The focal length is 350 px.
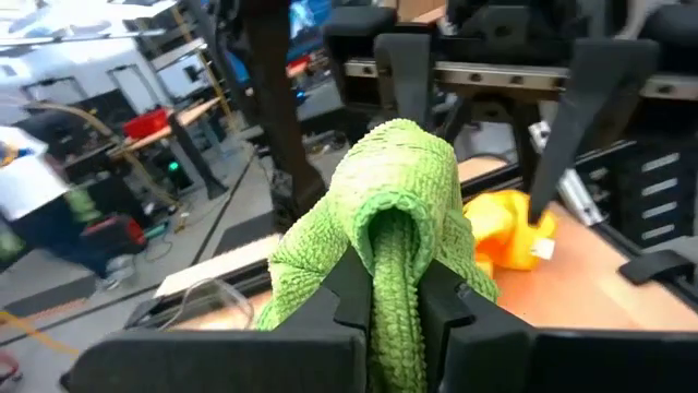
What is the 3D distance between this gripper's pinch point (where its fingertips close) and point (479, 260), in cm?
32.8

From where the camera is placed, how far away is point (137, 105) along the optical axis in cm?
483.5

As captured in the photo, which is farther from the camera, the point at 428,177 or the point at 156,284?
the point at 156,284

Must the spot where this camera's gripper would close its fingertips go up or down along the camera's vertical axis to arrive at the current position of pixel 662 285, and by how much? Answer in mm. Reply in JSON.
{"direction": "down", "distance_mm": 64}

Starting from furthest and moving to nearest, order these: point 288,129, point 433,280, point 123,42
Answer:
point 123,42, point 288,129, point 433,280

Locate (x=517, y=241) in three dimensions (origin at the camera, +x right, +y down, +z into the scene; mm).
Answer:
(194, 49, 413)

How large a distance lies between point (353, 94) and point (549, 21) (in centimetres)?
11.0

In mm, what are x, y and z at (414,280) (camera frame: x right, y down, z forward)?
(14, 18, 78)

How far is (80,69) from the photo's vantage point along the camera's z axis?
447.3 cm

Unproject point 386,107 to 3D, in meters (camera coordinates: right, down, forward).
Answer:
(0.020, -0.053, 0.203)

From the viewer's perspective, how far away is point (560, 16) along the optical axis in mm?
171

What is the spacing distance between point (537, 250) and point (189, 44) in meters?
5.839

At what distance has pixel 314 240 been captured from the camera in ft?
0.333

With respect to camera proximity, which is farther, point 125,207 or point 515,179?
point 125,207

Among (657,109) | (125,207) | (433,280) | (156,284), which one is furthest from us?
(125,207)

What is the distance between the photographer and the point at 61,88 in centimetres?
437.7

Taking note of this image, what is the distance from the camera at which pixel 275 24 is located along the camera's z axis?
385 mm

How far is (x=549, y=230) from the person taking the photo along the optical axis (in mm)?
396

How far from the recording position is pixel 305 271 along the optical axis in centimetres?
10.0

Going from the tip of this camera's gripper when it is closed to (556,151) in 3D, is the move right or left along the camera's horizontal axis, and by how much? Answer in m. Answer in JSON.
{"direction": "right", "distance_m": 0.081}

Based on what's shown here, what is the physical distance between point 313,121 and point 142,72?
5.056m

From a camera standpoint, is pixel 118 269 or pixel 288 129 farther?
pixel 118 269

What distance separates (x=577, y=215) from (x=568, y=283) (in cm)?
11.7

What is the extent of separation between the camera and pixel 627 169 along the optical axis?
52.3 cm

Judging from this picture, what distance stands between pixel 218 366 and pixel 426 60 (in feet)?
0.579

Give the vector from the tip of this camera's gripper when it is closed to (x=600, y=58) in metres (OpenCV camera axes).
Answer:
(0.096, -0.080, 0.040)

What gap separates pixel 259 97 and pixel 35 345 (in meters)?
3.496
